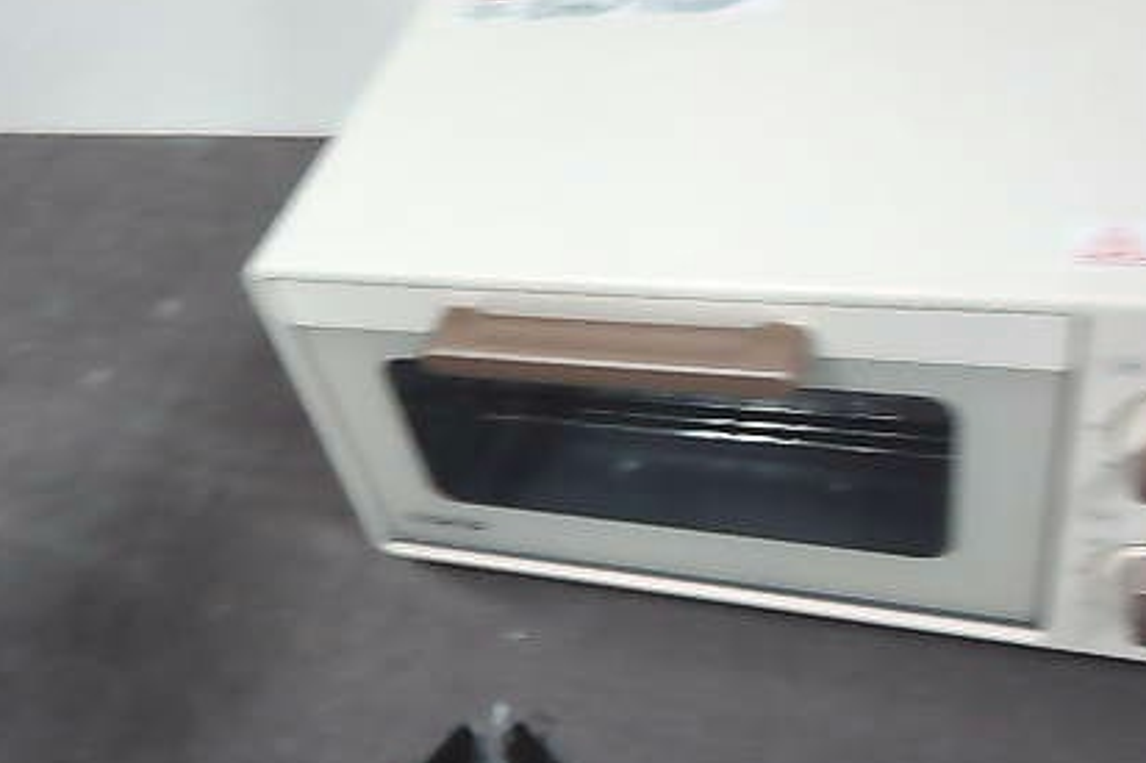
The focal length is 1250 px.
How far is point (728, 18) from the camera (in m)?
0.52
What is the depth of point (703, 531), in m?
0.52
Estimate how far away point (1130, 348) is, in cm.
37.8
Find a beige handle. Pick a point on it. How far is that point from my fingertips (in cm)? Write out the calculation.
Where the fingertips would meet: pixel (495, 753), depth ≈ 13.4 cm
Beige handle: pixel (717, 362), depth ≈ 40.6 cm
Forward = object depth − fingertip depth = 40.6 − 13.4 = 27.2 cm
Right of the fingertips ≈ 7.2 cm
Down from the fingertips ≈ -7.5 cm
Total distance = √(forward² + right² + down²) = √(27.2² + 7.2² + (-7.5)²) = 29.1 cm
